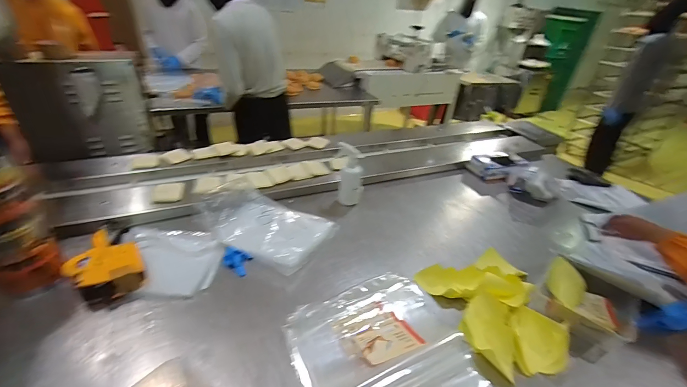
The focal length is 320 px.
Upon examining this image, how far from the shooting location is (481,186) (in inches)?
54.16

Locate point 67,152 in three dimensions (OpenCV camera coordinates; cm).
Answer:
(-101.9, -15.1, 116.9)

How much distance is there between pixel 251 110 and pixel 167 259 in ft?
3.748

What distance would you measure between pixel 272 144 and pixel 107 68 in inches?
24.92

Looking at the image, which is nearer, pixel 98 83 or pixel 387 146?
pixel 98 83

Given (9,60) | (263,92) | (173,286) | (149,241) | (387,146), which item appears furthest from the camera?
(263,92)

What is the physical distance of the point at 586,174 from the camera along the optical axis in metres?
1.457

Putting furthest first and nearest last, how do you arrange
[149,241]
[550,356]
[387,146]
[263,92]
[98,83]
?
[263,92]
[387,146]
[98,83]
[149,241]
[550,356]

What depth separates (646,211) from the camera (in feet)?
3.530

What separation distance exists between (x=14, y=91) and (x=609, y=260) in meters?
1.970

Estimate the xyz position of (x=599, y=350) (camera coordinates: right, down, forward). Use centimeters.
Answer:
(55.7, 34.1, 68.8)

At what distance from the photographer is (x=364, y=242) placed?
931 millimetres

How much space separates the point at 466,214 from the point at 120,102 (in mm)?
1361

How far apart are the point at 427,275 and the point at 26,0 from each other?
5.998 ft

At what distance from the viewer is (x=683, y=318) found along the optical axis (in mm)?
744

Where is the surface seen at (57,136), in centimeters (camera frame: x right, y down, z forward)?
(-102.9, -20.7, 113.9)

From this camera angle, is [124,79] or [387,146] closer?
[124,79]

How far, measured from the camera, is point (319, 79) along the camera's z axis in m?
2.547

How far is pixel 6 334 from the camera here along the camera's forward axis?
627 millimetres

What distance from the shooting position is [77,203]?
101.7cm

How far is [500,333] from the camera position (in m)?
0.701

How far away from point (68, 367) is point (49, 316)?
6.78 inches
